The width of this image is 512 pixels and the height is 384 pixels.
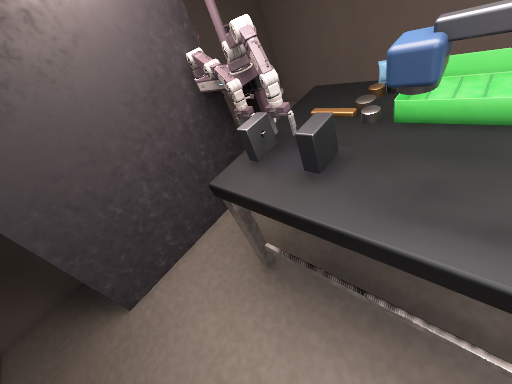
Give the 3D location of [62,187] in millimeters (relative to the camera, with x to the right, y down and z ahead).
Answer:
(-1053, -24, 1248)

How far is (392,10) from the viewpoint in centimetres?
213.1

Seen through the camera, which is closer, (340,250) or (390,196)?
(390,196)

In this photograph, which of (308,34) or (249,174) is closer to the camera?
(249,174)

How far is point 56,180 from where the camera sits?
4.013ft

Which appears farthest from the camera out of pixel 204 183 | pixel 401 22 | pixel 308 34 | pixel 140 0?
pixel 308 34

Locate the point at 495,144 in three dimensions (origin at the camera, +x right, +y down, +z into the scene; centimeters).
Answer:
(75.4, -15.0, 72.2)

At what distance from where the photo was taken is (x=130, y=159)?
1462 millimetres

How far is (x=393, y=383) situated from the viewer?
3.180 ft

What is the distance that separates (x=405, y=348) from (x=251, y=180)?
1030mm

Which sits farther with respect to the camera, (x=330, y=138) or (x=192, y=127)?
(x=192, y=127)

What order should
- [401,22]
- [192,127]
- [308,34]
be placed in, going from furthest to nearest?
1. [308,34]
2. [401,22]
3. [192,127]

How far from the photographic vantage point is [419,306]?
113.1cm

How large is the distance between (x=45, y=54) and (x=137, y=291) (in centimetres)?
152.6

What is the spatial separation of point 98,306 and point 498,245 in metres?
2.384

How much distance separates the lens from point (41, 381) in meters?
1.531

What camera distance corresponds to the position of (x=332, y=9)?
2417mm

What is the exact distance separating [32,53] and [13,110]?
0.910ft

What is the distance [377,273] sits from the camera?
1309 mm

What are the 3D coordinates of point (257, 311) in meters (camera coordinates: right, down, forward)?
(0.009, 0.721, 1.383)

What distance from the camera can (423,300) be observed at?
1.144 m

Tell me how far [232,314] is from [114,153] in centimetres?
122.2

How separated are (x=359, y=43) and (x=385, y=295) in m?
2.527
